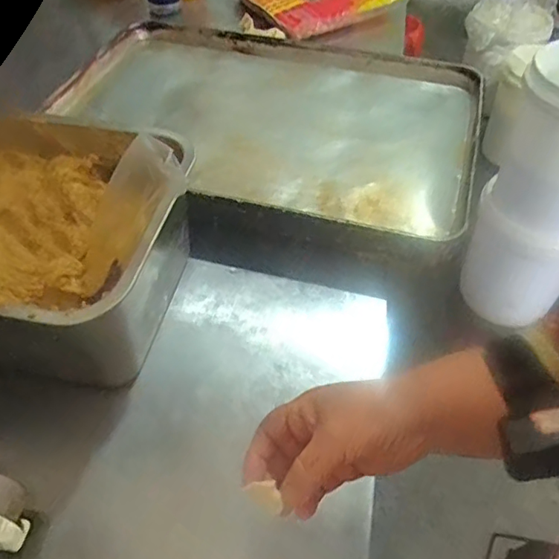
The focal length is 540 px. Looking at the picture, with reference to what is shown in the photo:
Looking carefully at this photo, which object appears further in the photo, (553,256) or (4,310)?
(553,256)

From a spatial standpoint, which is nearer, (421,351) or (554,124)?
(421,351)

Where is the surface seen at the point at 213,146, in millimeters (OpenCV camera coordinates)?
(-92, -186, 759)

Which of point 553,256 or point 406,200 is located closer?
point 406,200

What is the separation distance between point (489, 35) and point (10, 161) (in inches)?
69.22

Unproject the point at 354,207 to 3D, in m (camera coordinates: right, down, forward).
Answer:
(0.093, -0.089, 0.667)

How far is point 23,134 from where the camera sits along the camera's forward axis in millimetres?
589

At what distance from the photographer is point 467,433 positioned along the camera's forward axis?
1.150 feet

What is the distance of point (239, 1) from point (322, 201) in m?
0.645

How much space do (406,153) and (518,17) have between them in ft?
4.919

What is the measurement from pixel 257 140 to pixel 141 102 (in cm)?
21.8

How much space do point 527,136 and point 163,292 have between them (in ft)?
3.017

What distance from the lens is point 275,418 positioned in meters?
0.388

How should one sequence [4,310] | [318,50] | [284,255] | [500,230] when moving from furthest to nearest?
[500,230], [318,50], [284,255], [4,310]

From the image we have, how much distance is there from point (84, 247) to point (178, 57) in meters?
0.493

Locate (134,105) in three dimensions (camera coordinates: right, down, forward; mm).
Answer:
(-222, -268, 835)

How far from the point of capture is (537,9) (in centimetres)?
191.2

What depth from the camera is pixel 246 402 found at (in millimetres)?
537

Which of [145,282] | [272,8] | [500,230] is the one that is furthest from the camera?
[500,230]

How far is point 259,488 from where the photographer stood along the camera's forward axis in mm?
368

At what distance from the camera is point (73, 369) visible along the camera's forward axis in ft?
1.812

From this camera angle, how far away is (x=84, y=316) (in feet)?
1.425

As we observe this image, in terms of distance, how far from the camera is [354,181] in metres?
0.693
